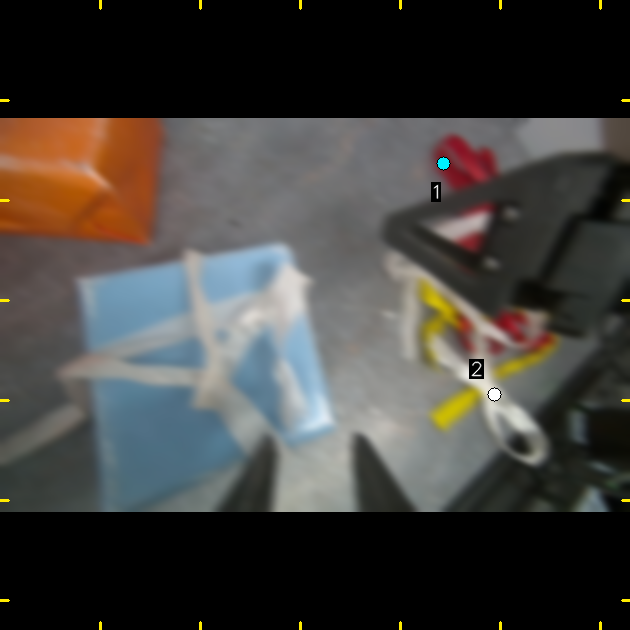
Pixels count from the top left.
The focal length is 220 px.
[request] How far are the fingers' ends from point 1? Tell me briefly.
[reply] Something like 406 mm.
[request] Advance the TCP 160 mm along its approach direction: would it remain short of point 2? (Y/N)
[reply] N
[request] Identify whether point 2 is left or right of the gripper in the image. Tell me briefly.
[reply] My answer: right.
